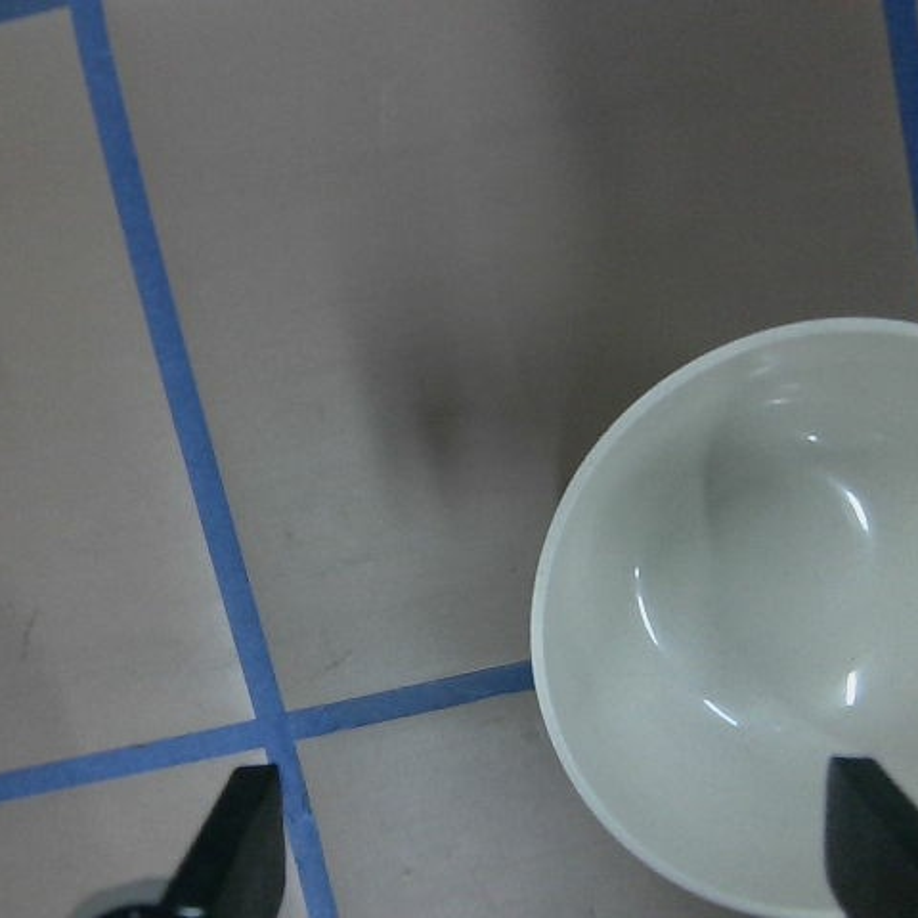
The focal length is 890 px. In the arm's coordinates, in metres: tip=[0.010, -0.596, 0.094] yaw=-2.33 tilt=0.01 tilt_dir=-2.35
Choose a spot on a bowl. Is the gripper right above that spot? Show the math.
Bowl: pixel (815, 549)
Going straight down, the gripper lands at: (520, 627)
Gap right in the picture ≈ 0.083 m
Gap up in the picture ≈ 0.021 m
Picture right, in the arm's axes = (cos(yaw), sin(yaw)) = (cos(-2.33), sin(-2.33)) = (-0.688, -0.725)
Picture up, in the arm's axes = (-sin(yaw), cos(yaw)) = (0.725, -0.688)
Move = gap right × picture right + gap up × picture up = 0.083 × (-0.688, -0.725) + 0.021 × (0.725, -0.688) = (-0.042, -0.075) m
Goal = tip + move = (0.010, -0.596) + (-0.042, -0.075) = (-0.032, -0.671) m
Length of the move = √((-0.042)² + (-0.075)²) = 0.086 m
Lined up (within 0.02 m)? 0.086 ≥ 0.02, so no
